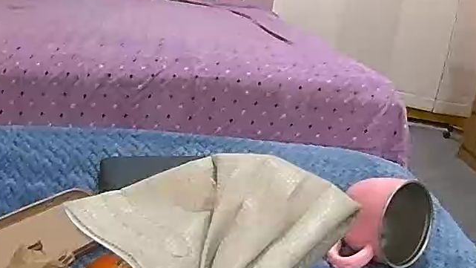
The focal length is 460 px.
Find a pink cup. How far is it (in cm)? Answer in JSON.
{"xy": [402, 217], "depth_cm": 40.2}
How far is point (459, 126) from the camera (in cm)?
272.5
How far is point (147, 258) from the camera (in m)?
0.121
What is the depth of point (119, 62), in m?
1.015
